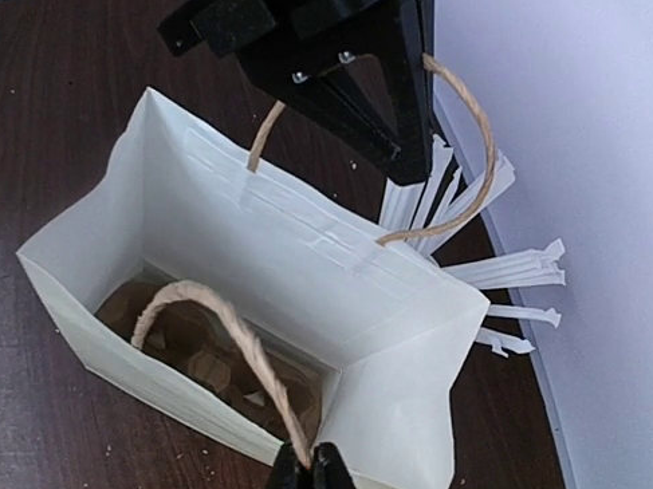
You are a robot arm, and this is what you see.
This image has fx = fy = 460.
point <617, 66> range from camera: 42 cm
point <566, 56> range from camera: 48 cm
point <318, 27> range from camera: 12 cm
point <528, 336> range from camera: 58 cm
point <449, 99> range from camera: 68 cm
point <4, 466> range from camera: 31 cm
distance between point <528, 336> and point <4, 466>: 64 cm
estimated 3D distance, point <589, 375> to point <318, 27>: 57 cm
